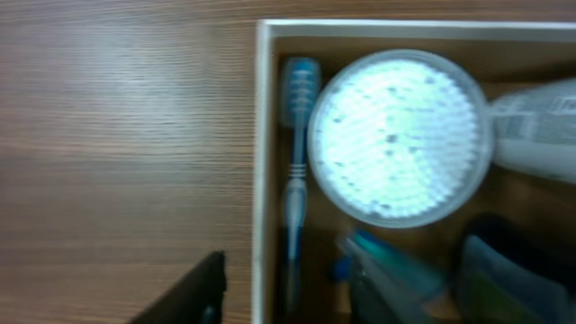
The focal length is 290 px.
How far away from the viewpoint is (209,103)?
0.220m

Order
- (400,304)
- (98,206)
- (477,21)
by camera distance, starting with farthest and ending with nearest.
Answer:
(98,206) > (477,21) > (400,304)

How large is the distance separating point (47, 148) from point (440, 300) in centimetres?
33.1

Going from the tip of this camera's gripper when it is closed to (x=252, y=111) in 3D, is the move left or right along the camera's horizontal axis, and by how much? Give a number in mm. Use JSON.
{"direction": "left", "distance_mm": 26}

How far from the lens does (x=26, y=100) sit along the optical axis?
0.749 ft

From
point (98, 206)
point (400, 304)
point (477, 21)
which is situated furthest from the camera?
point (98, 206)

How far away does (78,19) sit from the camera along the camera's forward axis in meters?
0.219

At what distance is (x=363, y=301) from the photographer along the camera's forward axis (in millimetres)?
78

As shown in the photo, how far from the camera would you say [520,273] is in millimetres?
154

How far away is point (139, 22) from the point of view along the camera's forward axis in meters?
0.217

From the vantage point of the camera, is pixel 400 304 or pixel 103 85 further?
pixel 103 85

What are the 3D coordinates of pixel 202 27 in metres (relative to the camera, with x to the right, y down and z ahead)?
(-0.064, -0.100, 0.215)

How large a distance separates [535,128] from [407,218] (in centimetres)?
7.8

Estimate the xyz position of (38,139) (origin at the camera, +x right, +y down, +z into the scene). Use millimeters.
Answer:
(-200, -18, 231)

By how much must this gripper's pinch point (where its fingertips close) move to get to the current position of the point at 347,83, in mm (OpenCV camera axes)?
(29, -71, 43)

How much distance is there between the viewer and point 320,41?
129 millimetres

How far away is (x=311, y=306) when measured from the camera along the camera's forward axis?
23.1cm

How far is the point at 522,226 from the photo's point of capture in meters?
0.216

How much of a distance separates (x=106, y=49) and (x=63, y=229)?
0.150m

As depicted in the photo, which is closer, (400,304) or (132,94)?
(400,304)

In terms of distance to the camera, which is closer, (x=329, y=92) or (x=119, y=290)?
(x=329, y=92)

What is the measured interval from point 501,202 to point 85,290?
0.339 meters

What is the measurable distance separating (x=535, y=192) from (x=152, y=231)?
29.4cm

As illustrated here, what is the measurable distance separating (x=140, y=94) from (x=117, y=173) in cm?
6.5

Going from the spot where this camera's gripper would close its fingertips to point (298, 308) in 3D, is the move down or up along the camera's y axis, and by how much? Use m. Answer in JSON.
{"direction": "down", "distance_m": 0.082}

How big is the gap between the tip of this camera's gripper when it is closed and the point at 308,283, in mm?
148

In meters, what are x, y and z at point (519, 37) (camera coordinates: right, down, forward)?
(0.098, -0.053, 0.122)
